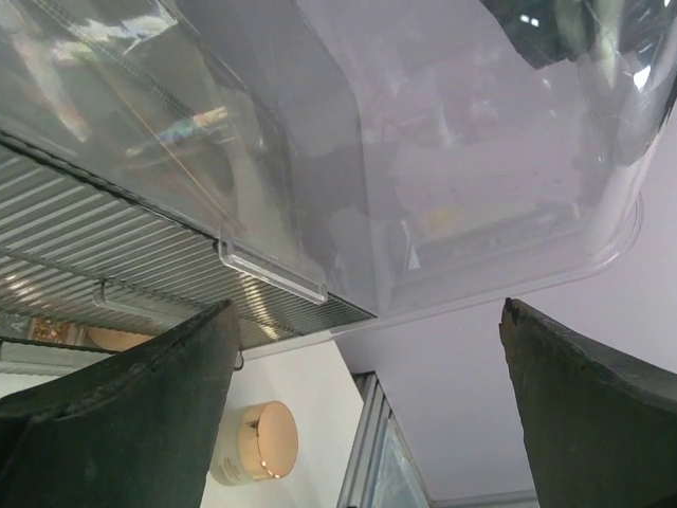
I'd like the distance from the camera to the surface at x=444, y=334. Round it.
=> approximately 64 cm
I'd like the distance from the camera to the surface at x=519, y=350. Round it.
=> approximately 13 cm
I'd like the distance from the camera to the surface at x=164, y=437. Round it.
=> approximately 10 cm
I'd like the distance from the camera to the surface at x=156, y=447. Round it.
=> approximately 10 cm
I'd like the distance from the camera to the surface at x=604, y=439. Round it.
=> approximately 8 cm
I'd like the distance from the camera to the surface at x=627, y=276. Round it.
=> approximately 54 cm
